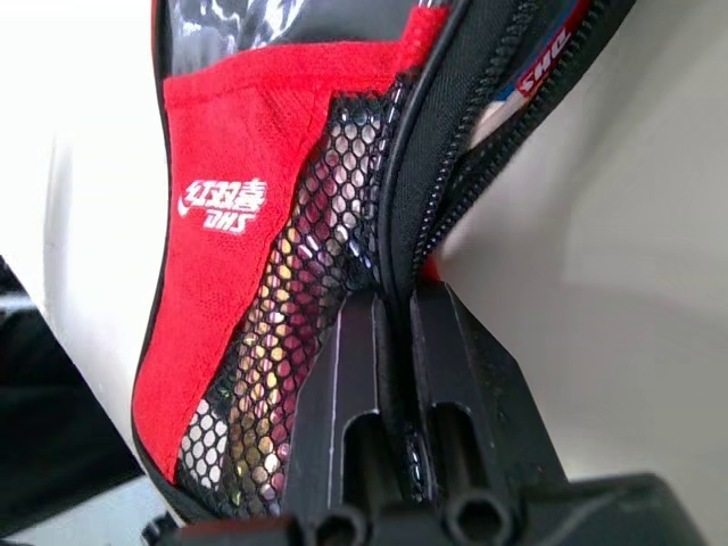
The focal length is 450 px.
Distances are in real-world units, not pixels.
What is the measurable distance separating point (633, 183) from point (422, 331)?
0.176 feet

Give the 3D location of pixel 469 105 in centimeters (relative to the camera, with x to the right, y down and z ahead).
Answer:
(1.9, -2.8, 7.5)

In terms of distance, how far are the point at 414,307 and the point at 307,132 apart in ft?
0.16

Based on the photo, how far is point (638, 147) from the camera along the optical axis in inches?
3.39

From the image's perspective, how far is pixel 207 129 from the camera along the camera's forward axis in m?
0.13

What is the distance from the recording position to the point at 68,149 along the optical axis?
0.25 m

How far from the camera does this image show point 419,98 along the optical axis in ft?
0.25

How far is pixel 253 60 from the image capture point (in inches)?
4.31

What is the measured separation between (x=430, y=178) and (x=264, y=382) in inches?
2.42

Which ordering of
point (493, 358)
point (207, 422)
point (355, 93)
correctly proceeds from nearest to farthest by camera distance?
1. point (493, 358)
2. point (355, 93)
3. point (207, 422)

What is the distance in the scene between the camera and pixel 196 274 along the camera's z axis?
127 mm

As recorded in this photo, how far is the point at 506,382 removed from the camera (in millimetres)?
65

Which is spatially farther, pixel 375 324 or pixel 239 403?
pixel 239 403

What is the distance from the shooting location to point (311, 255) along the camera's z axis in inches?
3.99

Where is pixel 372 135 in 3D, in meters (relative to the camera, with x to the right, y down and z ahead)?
(0.003, -0.027, 0.089)

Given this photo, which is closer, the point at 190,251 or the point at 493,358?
the point at 493,358

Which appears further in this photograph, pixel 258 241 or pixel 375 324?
pixel 258 241

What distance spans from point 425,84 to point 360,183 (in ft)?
0.08

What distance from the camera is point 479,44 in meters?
0.07

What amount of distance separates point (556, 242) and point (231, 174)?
8.2cm

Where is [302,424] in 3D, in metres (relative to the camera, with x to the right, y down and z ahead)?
(-0.008, 0.022, 0.064)

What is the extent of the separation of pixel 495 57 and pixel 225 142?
0.248ft

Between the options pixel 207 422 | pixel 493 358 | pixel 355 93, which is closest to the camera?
pixel 493 358
